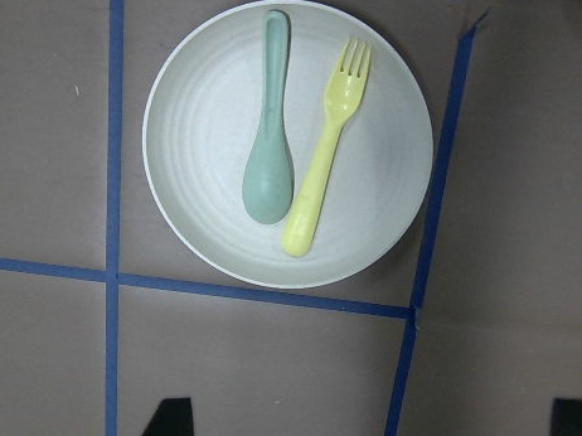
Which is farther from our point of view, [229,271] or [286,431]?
[286,431]

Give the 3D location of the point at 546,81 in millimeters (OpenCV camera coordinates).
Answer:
(179, -96, 402)

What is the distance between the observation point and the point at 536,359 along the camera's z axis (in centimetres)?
46.3

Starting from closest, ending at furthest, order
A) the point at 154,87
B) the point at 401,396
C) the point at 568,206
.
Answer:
the point at 154,87 < the point at 568,206 < the point at 401,396

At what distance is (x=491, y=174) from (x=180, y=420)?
34.5cm

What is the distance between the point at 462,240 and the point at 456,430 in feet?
0.557

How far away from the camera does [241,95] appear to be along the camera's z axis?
0.420m

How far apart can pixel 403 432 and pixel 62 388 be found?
0.292 m

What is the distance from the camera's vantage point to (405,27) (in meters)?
0.399

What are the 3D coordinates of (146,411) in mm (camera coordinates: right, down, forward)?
(-123, 165, 502)

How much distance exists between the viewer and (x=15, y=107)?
433 mm

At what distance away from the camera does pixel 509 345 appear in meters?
0.461

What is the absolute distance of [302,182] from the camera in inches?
16.91

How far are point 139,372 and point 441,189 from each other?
11.35 inches

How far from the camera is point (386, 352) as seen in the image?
471 millimetres

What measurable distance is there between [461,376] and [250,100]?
278 millimetres

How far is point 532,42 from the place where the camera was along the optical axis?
0.396 metres

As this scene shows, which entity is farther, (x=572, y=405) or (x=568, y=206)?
(x=568, y=206)

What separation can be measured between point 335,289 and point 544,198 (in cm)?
17.2

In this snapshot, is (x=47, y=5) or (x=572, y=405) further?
(x=47, y=5)

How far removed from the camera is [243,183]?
435mm

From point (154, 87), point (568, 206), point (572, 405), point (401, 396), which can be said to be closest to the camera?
point (572, 405)

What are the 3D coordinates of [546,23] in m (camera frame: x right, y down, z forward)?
(0.174, -0.133, 0.392)
